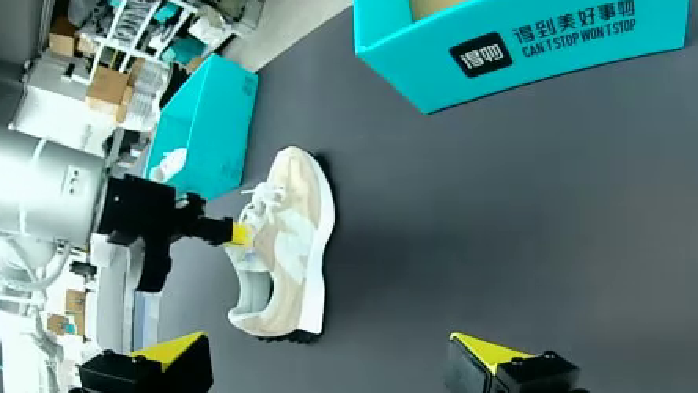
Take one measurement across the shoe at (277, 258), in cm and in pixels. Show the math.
Physical span ≈ 27.3 cm
Edges: (268, 336), (291, 147)
Apparent span = √((291 − 268)² + (336 − 147)²) = 190 px
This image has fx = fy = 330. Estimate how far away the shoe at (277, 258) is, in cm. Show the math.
Depth = focal length × physical span ÷ apparent span = 330 × 27.3 ÷ 190 = 47.4 cm
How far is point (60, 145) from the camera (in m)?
0.23
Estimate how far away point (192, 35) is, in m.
3.31
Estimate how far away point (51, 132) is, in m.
3.44
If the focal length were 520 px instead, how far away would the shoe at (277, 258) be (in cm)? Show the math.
Depth = focal length × physical span ÷ apparent span = 520 × 27.3 ÷ 190 = 74.7 cm
